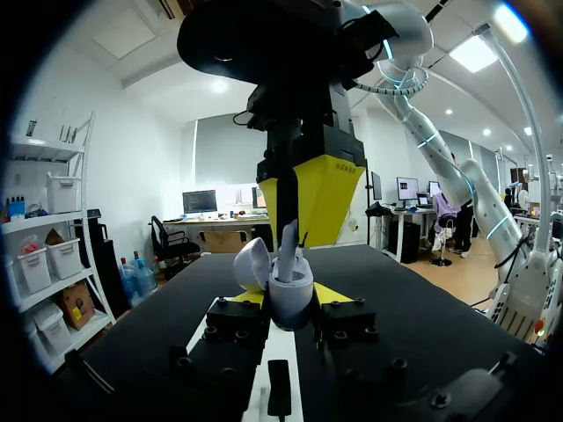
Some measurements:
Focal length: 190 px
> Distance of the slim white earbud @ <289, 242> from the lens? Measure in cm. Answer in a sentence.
The camera is separated from the slim white earbud @ <289, 242> by 8.5 centimetres.
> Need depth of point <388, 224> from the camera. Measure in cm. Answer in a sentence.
Along the camera's viewing axis, point <388, 224> is 250.8 centimetres out.
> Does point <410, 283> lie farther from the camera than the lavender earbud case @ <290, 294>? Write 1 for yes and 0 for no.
1
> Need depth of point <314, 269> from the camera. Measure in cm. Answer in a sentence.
From the lens, point <314, 269> is about 50.7 centimetres away.
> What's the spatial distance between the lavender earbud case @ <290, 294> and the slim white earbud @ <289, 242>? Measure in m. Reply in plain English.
Straight-line distance, the lavender earbud case @ <290, 294> to the slim white earbud @ <289, 242>: 0.027 metres.
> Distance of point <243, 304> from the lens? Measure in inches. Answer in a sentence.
In camera coordinates, point <243, 304> has a depth of 3.2 inches.
